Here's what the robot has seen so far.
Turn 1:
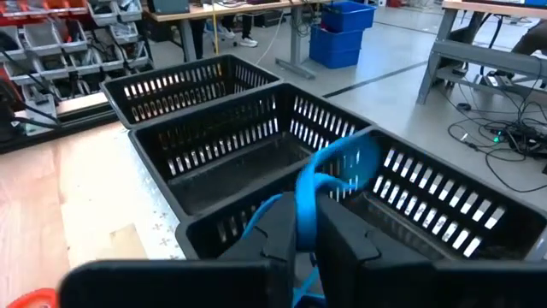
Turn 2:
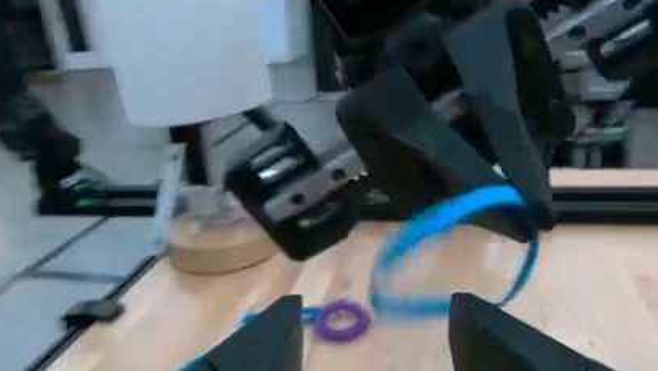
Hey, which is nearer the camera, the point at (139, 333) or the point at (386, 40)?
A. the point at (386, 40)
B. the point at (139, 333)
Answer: A. the point at (386, 40)
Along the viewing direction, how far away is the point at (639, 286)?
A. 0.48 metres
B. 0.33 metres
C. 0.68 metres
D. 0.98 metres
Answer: A. 0.48 metres
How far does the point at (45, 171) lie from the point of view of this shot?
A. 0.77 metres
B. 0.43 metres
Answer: A. 0.77 metres
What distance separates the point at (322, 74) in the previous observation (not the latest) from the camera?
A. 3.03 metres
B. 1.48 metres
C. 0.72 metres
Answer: A. 3.03 metres
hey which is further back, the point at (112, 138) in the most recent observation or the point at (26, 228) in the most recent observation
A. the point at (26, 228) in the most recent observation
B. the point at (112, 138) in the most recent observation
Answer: B. the point at (112, 138) in the most recent observation
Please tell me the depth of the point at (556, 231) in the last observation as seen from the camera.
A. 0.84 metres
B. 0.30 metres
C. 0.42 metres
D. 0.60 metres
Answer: D. 0.60 metres
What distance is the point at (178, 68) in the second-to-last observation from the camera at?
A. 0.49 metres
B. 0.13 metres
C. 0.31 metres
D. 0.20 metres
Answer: C. 0.31 metres
